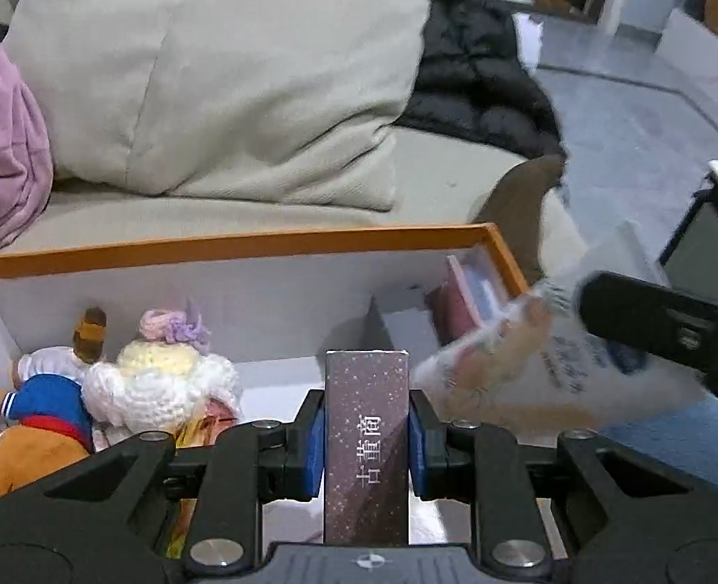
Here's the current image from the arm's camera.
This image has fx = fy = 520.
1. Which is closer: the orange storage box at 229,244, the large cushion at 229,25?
The orange storage box is closer to the camera.
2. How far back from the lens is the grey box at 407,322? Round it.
The depth is 28 centimeters.
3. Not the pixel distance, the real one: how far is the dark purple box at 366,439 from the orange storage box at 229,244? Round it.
15 centimeters
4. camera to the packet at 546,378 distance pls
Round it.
Looks like 15 centimeters.
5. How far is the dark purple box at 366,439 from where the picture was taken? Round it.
It's about 13 centimeters away.
